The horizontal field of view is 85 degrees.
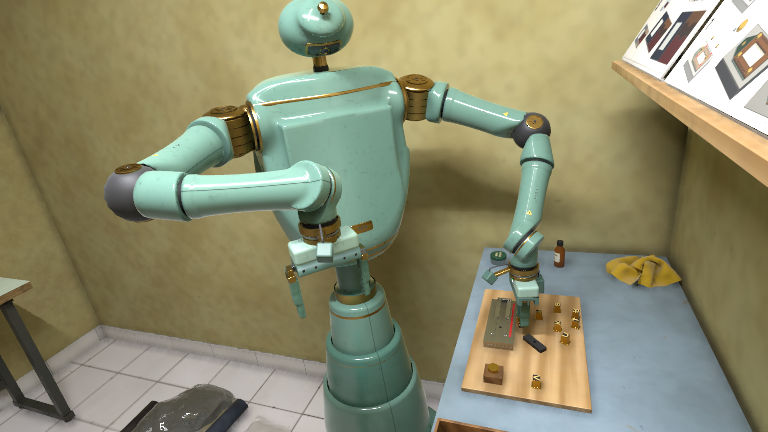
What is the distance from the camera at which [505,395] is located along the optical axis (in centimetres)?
89.2

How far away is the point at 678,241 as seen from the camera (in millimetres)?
1247

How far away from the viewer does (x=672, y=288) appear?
1.177 m

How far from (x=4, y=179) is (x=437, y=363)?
2.386 meters

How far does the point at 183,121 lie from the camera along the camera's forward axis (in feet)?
5.886

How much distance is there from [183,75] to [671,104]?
1710mm

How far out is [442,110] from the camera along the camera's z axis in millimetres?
1080

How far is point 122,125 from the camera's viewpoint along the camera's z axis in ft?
6.312

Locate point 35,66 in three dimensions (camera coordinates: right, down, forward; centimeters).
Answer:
(-162.8, -69.8, 196.3)

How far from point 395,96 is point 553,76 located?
53.2 centimetres

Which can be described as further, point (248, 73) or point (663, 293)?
point (248, 73)

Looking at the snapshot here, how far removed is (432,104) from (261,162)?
17.78 inches

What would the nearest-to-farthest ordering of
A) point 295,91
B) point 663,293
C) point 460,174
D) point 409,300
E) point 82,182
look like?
1. point 295,91
2. point 663,293
3. point 460,174
4. point 409,300
5. point 82,182

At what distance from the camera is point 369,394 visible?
49.01 inches

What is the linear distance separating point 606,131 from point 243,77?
4.218 feet

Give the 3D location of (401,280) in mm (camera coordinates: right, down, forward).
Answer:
(72, 267, 1737)

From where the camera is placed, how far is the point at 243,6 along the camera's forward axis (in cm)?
149.5

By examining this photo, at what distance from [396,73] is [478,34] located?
0.287 m

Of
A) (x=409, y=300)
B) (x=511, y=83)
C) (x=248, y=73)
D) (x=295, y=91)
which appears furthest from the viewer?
(x=409, y=300)

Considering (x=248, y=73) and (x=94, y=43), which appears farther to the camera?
(x=94, y=43)

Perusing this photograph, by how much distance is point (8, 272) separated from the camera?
2.211 meters

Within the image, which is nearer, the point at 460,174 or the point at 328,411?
the point at 328,411

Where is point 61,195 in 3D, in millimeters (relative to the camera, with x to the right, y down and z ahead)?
(-1753, -111, 2284)
